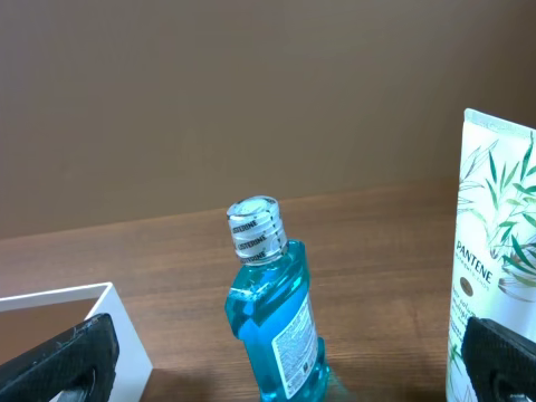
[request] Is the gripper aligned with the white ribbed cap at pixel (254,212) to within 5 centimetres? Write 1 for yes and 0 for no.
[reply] 1
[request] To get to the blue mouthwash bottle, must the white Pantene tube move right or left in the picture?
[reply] Left
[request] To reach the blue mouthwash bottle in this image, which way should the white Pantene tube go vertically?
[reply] Down
